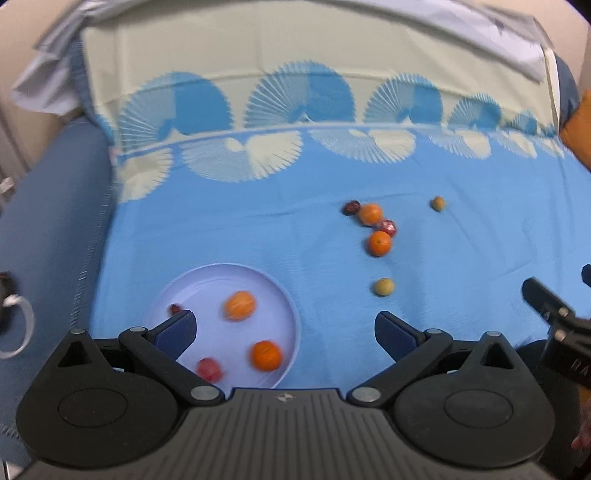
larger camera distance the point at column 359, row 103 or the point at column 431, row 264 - the point at column 359, row 103
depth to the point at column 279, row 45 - 47.9 cm
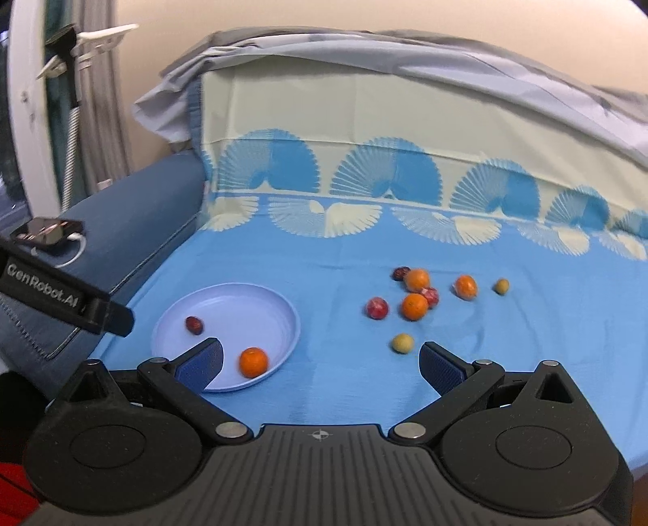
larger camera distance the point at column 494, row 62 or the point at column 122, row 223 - the point at column 494, row 62
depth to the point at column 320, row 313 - 43.4 cm
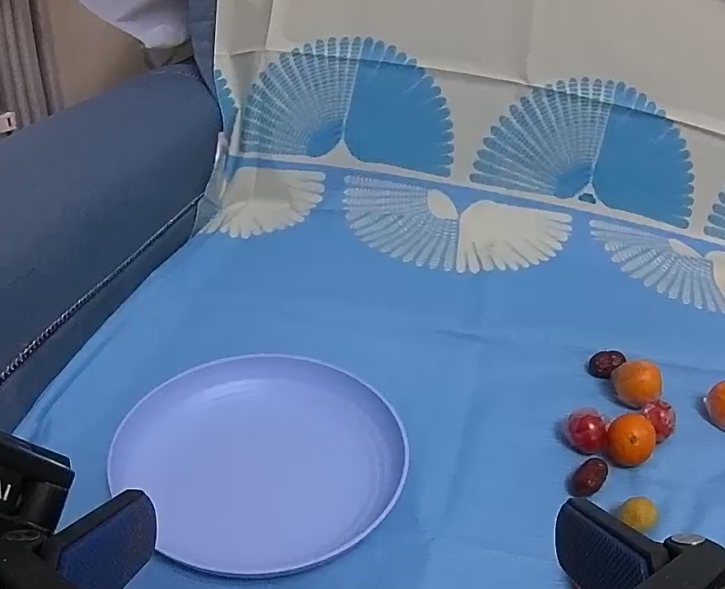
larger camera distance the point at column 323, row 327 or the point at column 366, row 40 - the point at column 366, row 40
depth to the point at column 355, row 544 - 34.8 cm
